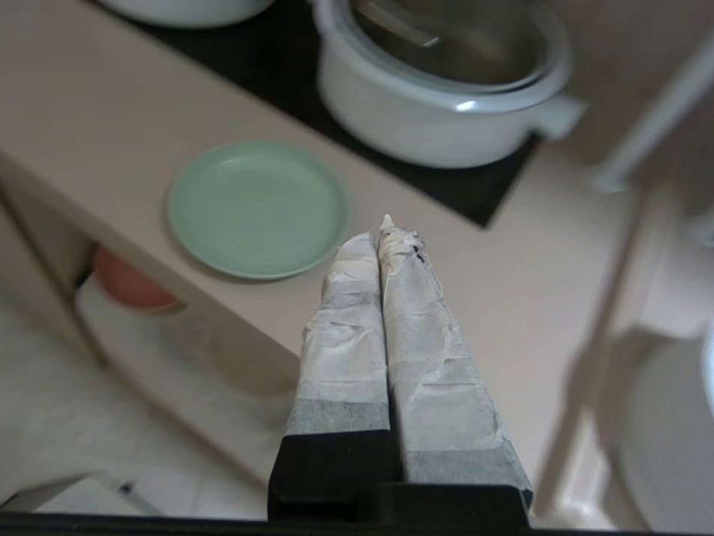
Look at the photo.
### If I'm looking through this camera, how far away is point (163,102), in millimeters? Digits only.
601

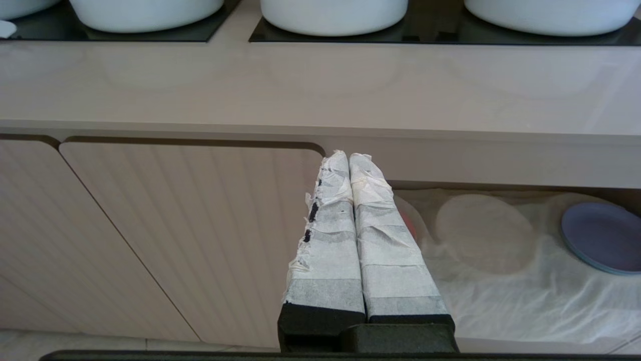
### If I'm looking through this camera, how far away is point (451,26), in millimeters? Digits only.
658

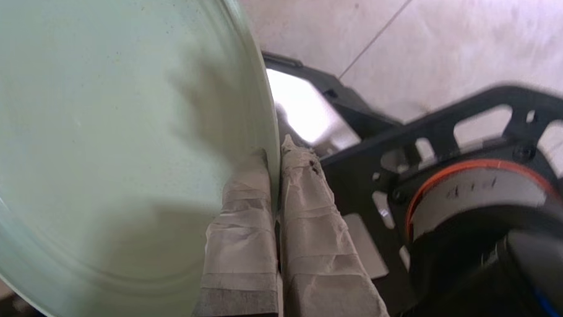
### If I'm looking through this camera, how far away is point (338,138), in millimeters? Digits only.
512

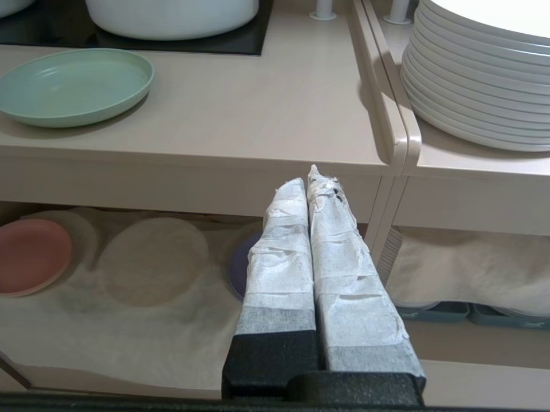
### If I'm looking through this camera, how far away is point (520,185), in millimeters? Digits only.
392

